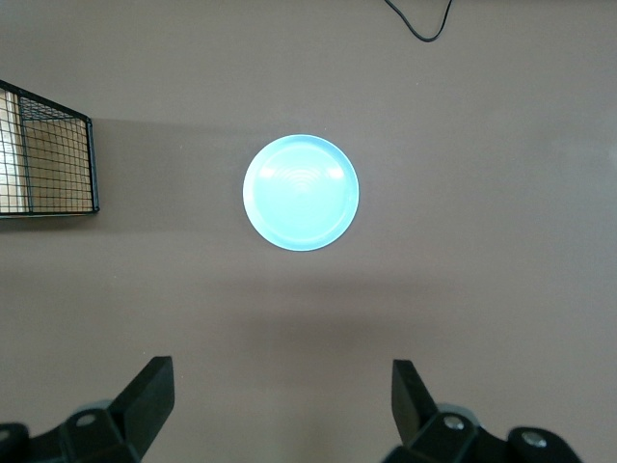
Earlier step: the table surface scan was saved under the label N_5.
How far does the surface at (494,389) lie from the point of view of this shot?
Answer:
62.8cm
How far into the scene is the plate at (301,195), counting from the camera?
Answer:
60.7cm
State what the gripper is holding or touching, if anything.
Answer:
The gripper is open and isn't holding anything.
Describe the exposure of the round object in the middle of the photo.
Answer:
Very bright, nearly overexposed
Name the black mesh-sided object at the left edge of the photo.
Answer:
A wire basket
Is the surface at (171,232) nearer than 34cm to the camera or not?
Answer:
no
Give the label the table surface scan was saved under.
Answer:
N_5
